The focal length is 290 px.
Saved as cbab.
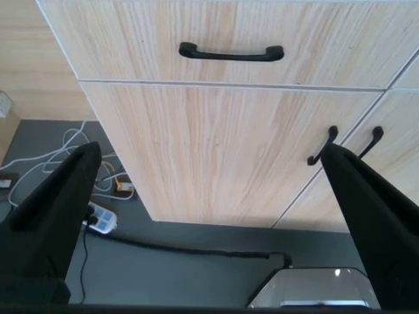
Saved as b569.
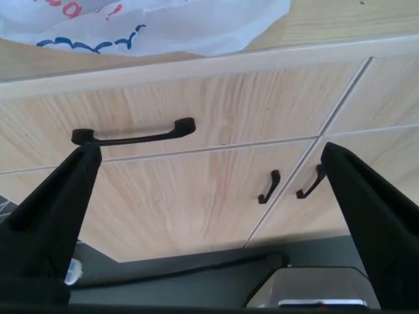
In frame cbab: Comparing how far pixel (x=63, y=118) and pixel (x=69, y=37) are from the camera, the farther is pixel (x=63, y=118).
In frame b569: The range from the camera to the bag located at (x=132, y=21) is 7.3 inches.
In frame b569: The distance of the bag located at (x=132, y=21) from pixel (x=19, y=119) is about 6.4 inches.
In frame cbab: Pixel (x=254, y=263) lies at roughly 39.4 inches from the camera.
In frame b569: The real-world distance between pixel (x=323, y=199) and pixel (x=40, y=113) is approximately 22.0 inches.
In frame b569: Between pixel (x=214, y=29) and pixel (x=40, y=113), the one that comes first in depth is pixel (x=214, y=29).
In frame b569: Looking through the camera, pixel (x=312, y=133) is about 14.6 inches away.
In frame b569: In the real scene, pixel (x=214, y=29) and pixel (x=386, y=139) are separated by 12.8 inches, point to point.
